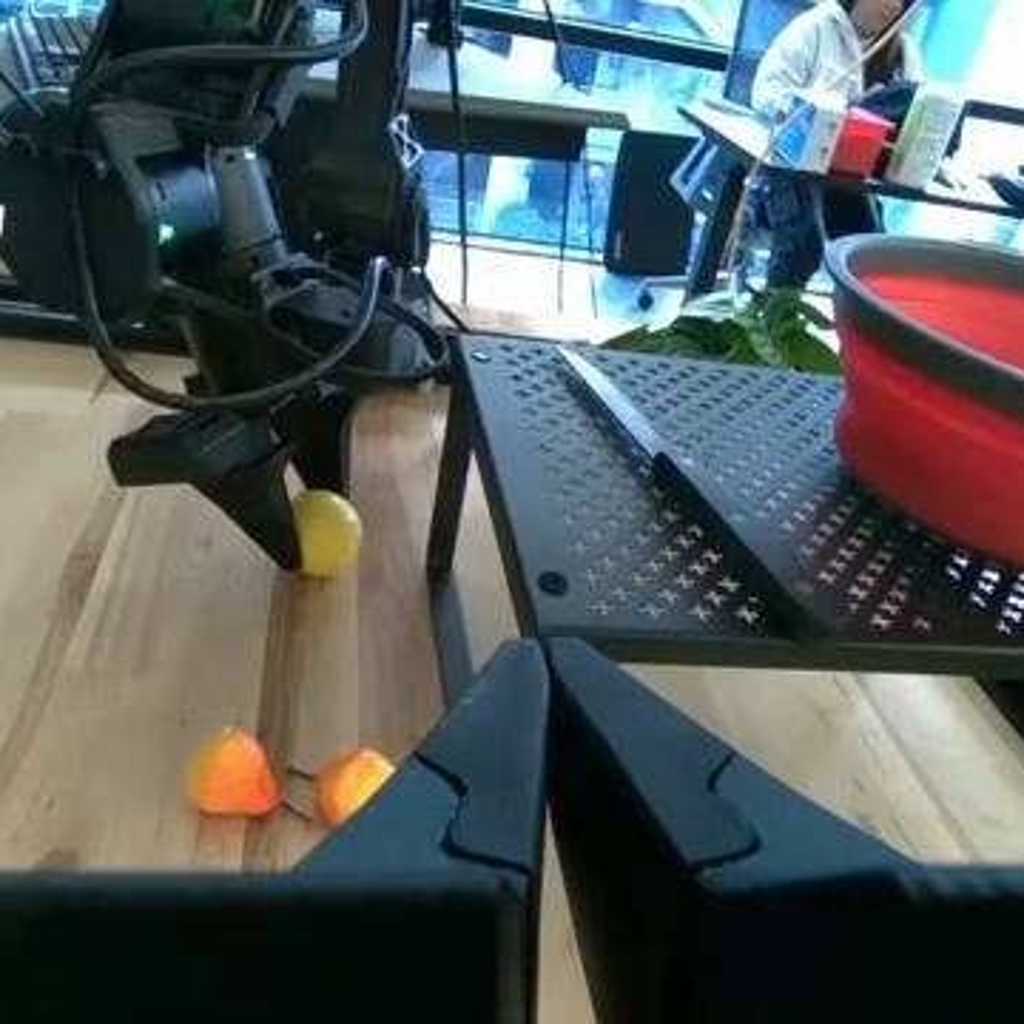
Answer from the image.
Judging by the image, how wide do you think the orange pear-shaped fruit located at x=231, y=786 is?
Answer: 3.1 centimeters
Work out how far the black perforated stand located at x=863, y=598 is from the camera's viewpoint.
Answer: 30.6 centimeters
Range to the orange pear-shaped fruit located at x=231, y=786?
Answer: 34.7 centimeters
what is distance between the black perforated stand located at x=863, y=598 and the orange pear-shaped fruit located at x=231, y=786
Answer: 23.6 centimeters
